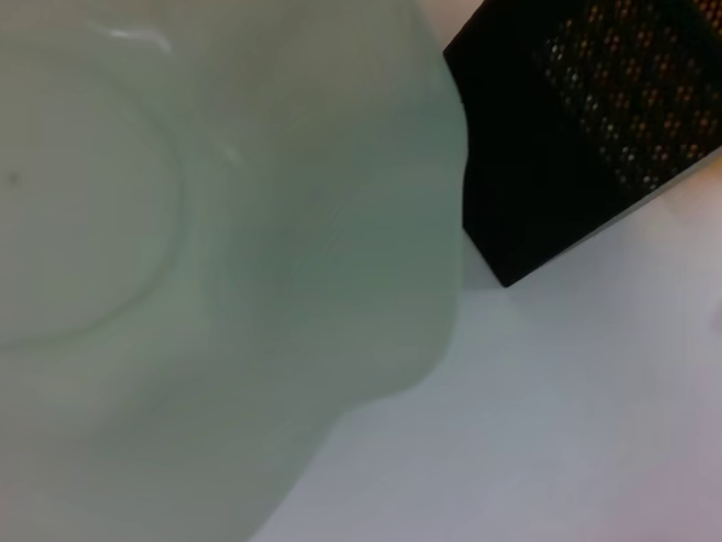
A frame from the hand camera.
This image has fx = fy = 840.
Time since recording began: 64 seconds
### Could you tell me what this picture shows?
A blurry close-up shows a large pale green, smooth-looking object with a wavy edge and a black angular object with a dotted pattern, against a whitish surface.

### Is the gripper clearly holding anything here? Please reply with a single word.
No

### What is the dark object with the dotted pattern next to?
It is next to the large pale green object with the wavy edge.

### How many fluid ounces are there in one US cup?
8 fluid ounces

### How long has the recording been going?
It has been going for 64 seconds.

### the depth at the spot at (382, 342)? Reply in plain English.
247 mm from the camera.

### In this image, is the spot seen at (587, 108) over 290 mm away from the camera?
no

